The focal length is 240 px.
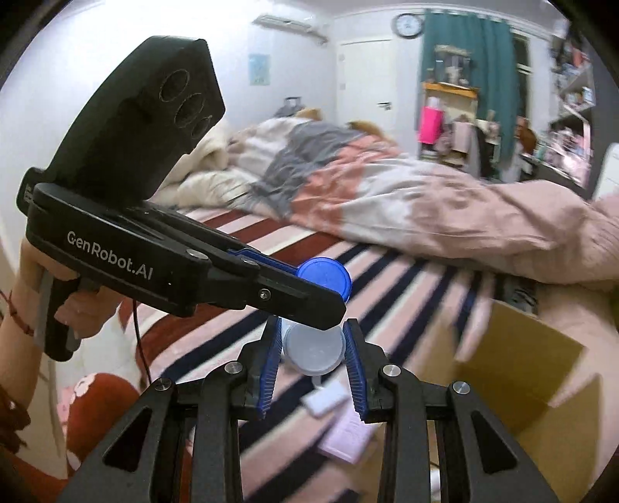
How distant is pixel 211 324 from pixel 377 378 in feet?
1.094

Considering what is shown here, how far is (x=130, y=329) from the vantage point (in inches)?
13.62

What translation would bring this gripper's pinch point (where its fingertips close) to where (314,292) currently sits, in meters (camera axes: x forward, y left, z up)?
(-0.042, -0.001, 0.026)

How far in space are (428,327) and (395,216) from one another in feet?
0.840

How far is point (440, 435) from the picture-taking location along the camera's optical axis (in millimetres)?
59

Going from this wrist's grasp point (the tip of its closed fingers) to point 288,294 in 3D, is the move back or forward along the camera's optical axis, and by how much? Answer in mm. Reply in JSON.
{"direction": "back", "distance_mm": 48}

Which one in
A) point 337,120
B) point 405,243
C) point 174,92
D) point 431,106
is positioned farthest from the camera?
point 337,120

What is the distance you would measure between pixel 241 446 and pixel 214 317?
21.6 centimetres

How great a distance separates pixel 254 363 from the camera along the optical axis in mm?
85

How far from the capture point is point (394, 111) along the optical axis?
2426 millimetres

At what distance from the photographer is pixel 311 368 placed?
0.372 feet

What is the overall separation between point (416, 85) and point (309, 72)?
1.349 m

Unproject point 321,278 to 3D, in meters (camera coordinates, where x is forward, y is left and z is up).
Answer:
(0.116, -0.006, -0.007)

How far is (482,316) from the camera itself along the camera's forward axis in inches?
14.01

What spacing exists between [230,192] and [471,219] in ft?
2.198

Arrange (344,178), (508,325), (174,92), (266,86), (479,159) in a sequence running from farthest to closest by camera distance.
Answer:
(266,86)
(479,159)
(344,178)
(508,325)
(174,92)

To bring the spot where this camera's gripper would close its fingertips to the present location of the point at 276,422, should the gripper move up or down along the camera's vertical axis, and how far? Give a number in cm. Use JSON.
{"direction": "down", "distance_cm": 14.9}

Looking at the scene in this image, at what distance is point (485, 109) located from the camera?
1571 mm

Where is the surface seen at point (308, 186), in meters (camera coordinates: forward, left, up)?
(0.614, 0.003, 0.209)

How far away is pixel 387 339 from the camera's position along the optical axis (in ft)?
1.105

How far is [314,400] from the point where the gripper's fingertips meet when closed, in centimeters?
17.9

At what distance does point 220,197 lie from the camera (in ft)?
2.298

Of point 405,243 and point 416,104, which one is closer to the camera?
point 405,243

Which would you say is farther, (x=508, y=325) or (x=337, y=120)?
(x=337, y=120)

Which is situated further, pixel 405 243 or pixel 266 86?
pixel 266 86

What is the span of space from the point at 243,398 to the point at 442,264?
21.25 inches

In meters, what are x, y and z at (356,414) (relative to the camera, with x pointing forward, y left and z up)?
(0.220, -0.052, -0.164)
